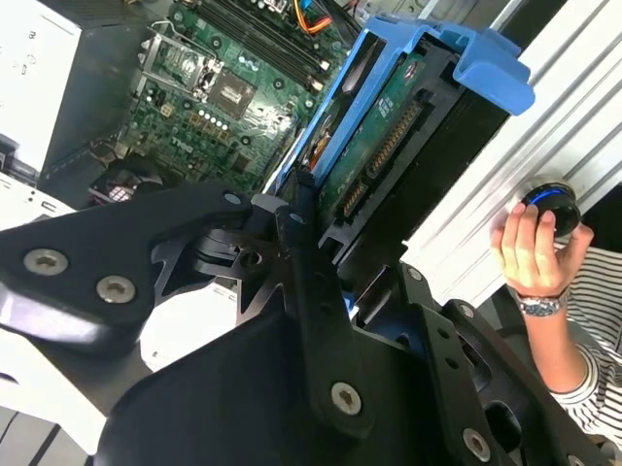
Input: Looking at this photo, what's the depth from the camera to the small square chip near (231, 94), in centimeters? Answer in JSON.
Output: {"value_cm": 42.0}
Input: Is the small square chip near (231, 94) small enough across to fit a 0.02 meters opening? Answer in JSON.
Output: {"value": false}
